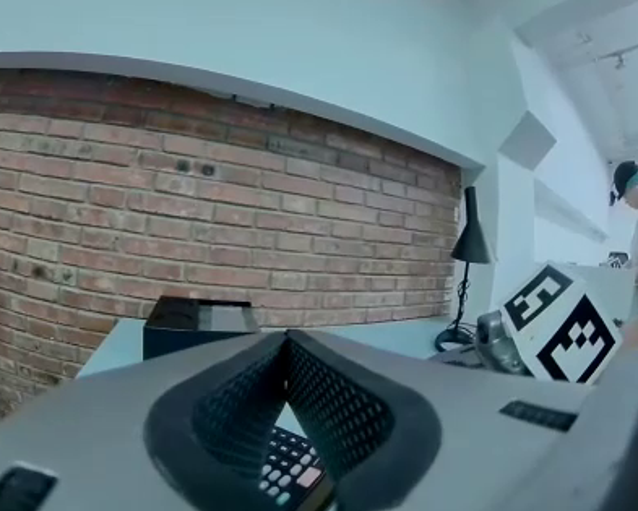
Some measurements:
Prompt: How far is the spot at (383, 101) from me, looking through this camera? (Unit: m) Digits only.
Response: 0.638

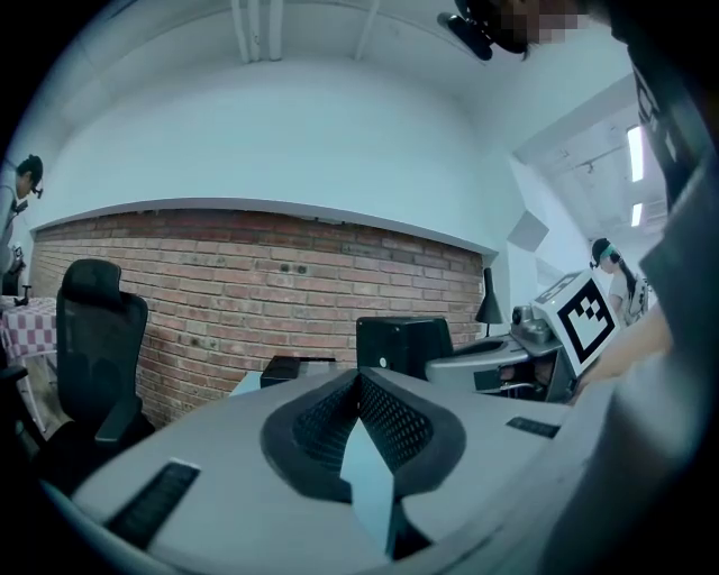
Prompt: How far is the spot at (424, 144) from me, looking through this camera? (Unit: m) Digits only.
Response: 0.741

